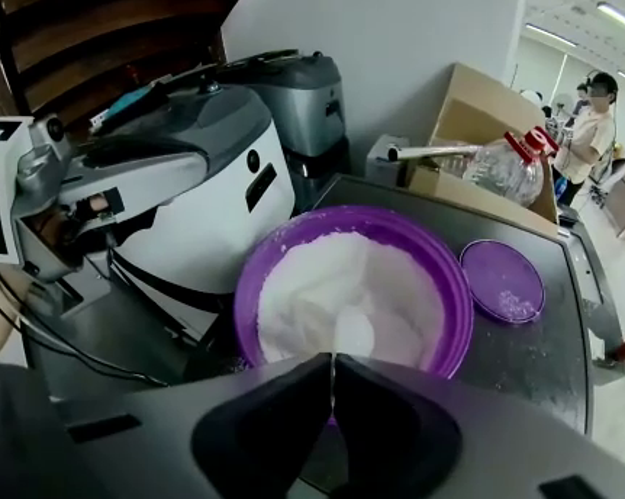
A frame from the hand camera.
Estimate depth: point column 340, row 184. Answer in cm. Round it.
Approx. 50 cm
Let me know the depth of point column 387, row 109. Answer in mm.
Approx. 1091 mm
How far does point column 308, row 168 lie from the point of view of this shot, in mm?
Approx. 963 mm
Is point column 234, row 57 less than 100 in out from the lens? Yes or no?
Yes
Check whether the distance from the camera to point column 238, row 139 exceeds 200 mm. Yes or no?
Yes
